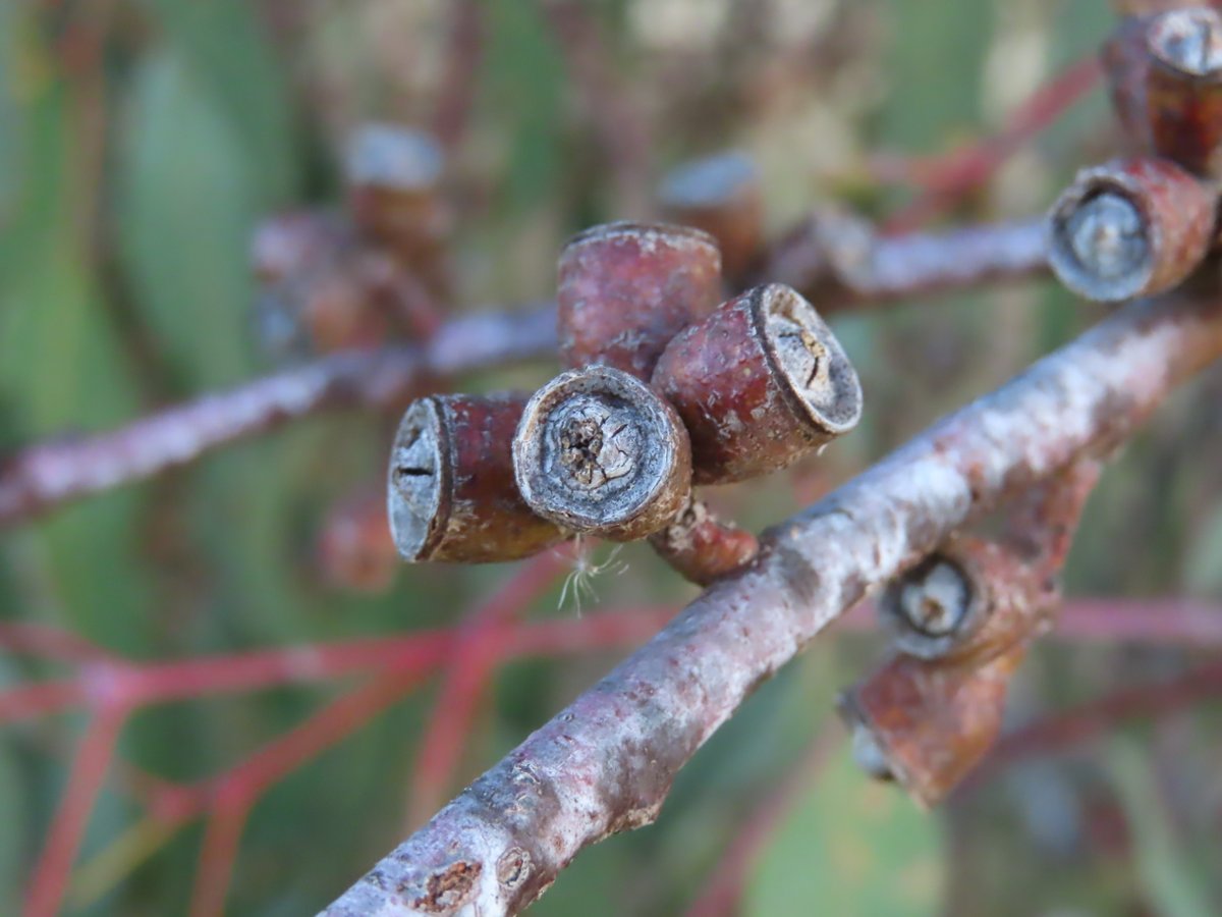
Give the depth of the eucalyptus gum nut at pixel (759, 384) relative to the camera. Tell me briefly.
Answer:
85 millimeters.
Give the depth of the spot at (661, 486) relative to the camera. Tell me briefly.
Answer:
83 millimeters.
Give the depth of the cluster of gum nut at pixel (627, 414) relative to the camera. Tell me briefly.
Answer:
85 millimeters.
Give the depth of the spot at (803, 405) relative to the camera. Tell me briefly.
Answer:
85 millimeters.
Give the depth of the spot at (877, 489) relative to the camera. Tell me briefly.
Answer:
92 millimeters.
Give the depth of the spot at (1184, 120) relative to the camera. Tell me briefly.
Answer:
99 millimeters.
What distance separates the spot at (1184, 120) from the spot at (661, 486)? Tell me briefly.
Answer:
I'd say 37 millimeters.
